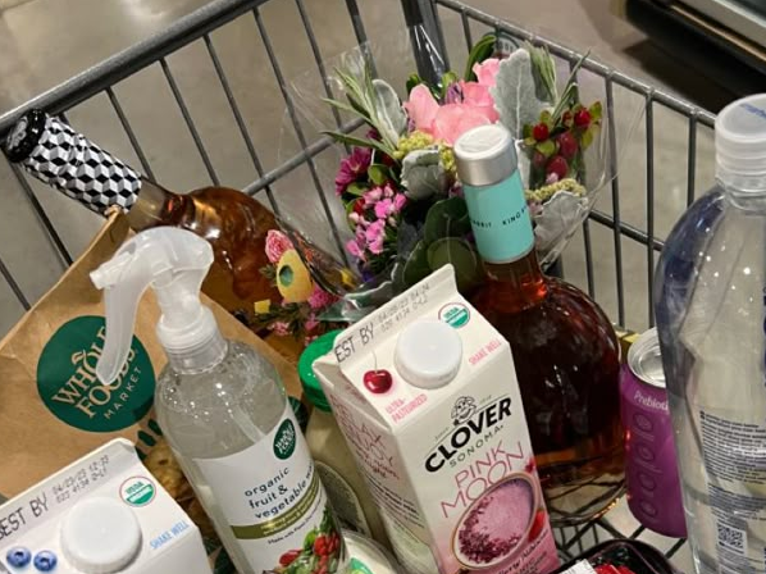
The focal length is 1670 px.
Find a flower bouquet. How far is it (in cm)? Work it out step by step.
Location: (424, 165)
Endpoints: (278, 283), (580, 91)
Apparent size = sqrt((580 - 278)**2 + (283 - 91)**2) = 358 px
True size ~ 22.0 cm
Distance = focal length * true size / apparent size = 1670 * 22.0 / 358 = 102.6 cm
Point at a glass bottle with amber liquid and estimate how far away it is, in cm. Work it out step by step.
Location: (546, 338)
Endpoints: (477, 131), (600, 511)
Apparent size = sqrt((600 - 477)**2 + (511 - 131)**2) = 399 px
True size ~ 24.5 cm
Distance = focal length * true size / apparent size = 1670 * 24.5 / 399 = 102.5 cm
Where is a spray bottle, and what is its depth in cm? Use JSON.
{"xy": [226, 428], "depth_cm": 93.5}
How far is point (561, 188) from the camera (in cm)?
101.4
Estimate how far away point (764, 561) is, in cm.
94.1
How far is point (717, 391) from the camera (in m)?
0.905
